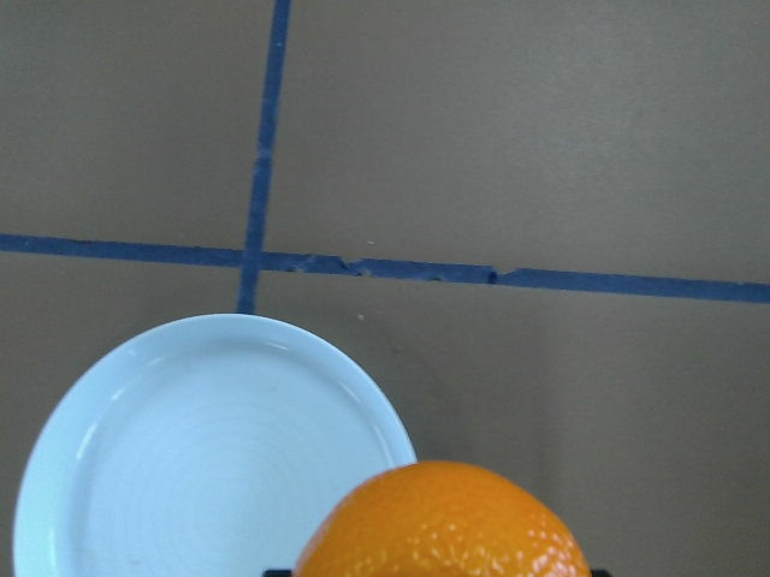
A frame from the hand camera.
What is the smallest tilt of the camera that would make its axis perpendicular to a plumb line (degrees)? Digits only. 77
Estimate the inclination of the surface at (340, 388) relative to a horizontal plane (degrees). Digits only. 28
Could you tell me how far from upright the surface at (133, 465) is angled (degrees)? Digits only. 86
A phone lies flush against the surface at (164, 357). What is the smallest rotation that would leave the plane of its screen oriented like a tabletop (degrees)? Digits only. 29
